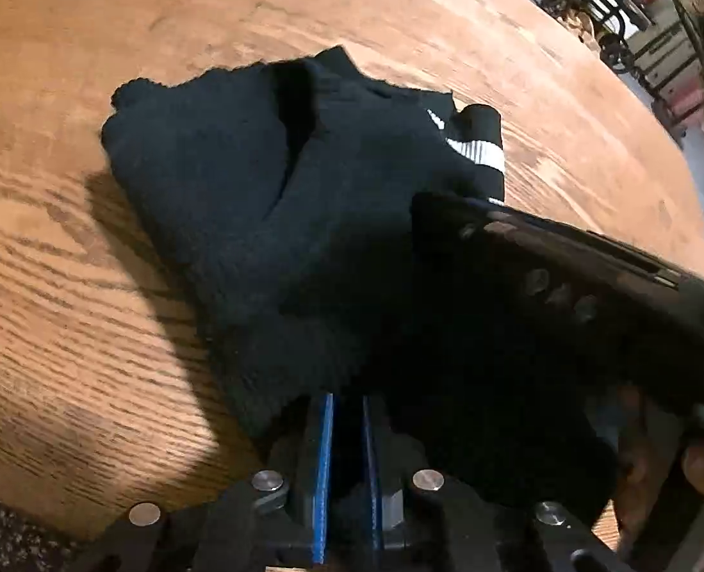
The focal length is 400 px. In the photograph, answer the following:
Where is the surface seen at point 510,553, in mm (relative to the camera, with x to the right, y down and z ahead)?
(31, 51, 58)

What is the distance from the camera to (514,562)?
5.8cm

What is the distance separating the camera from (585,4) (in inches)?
59.08

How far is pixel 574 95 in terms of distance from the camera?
1.290ft

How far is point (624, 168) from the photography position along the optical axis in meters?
0.39

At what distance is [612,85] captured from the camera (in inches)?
19.17

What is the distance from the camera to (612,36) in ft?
5.46

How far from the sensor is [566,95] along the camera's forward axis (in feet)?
1.26

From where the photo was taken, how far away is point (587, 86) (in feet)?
1.41

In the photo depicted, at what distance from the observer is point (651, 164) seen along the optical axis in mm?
448
